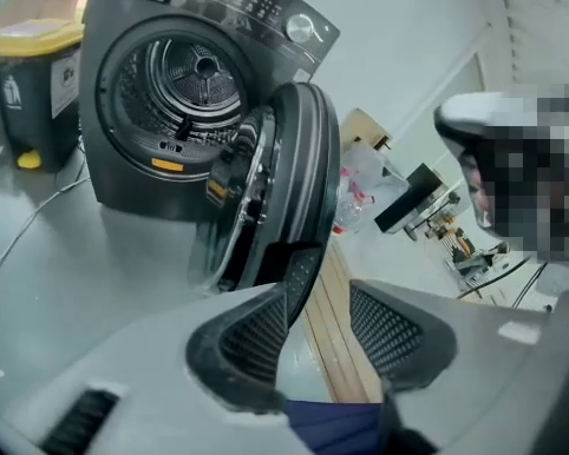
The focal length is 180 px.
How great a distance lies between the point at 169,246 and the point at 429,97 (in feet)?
7.733

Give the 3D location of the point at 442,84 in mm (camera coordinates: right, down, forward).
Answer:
(1508, -1367, 969)

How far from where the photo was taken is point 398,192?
1.465 metres

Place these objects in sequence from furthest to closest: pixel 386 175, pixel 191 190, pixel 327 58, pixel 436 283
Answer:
pixel 436 283 > pixel 386 175 > pixel 327 58 > pixel 191 190

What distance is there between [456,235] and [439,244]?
997 mm

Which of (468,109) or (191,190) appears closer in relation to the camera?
(468,109)

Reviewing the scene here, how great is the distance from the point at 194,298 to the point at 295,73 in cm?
81.1

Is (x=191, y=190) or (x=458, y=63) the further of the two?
(x=458, y=63)

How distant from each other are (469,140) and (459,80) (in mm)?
2549

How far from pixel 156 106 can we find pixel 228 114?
362mm

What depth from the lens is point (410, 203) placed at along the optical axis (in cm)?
197.3

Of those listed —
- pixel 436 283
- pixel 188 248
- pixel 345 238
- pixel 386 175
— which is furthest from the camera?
pixel 436 283

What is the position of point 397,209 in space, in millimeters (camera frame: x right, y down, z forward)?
(1526, -214, 2122)

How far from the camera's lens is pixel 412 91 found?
1075mm

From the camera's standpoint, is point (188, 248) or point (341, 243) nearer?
point (188, 248)

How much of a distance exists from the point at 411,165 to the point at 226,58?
2.611 m

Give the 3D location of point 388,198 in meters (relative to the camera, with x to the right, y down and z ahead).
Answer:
(0.991, -0.256, 1.500)

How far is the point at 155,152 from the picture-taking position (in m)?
0.493

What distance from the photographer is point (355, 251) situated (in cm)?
171.2

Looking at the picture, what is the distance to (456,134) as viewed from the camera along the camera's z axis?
0.266 feet

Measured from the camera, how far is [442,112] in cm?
7.7

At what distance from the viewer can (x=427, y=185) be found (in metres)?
1.762

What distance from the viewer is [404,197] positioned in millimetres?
2032
